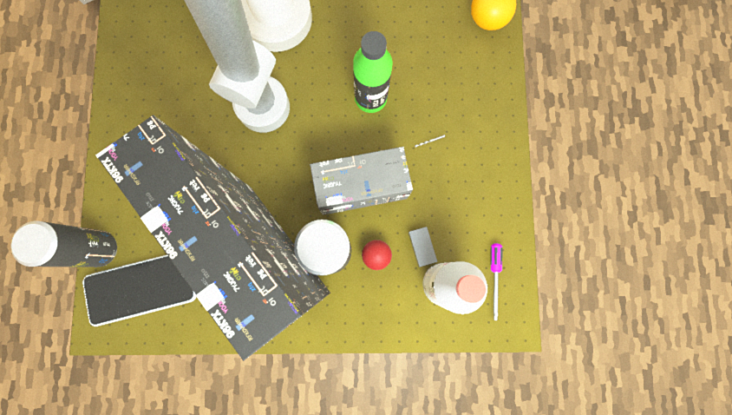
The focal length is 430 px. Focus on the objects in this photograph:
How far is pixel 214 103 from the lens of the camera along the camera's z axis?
66.6 cm

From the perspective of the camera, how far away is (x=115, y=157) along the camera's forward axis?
0.337m

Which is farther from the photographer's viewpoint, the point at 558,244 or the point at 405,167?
the point at 558,244

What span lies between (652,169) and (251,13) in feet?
4.009

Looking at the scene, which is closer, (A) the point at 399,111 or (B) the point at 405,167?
(B) the point at 405,167

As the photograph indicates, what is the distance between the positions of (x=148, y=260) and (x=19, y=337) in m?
0.915

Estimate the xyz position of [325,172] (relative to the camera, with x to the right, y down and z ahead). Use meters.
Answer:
(-0.053, -0.047, 0.576)

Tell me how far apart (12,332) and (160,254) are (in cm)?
93.3

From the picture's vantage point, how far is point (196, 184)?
335 millimetres

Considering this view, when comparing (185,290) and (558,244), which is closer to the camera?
(185,290)

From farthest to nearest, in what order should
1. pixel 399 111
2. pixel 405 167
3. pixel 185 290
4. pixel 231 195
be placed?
pixel 399 111 → pixel 185 290 → pixel 405 167 → pixel 231 195

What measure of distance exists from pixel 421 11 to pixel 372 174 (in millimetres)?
302

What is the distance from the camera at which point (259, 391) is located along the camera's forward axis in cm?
119.1

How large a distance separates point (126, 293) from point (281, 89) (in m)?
0.365

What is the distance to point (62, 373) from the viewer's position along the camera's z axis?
1192mm

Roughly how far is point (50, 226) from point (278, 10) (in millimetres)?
403

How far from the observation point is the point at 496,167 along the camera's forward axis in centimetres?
65.7

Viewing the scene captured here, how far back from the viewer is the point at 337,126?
663 millimetres

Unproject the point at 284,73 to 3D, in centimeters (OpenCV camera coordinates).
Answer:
(-12.6, -20.8, 67.4)

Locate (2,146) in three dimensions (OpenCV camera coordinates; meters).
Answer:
(-1.073, -0.181, 1.280)

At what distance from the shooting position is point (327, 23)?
2.254 feet

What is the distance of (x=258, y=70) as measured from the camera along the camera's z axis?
527mm

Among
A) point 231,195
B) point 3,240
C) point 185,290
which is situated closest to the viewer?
point 231,195
